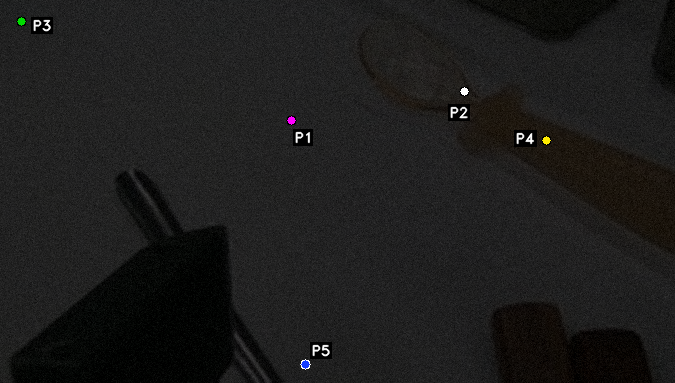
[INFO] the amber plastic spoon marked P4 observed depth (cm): 17.9
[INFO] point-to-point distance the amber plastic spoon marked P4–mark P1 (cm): 8.6
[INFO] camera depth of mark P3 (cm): 29.2
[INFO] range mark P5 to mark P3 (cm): 22.0
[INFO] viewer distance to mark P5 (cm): 15.3
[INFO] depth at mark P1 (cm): 21.8
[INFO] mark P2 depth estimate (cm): 21.4
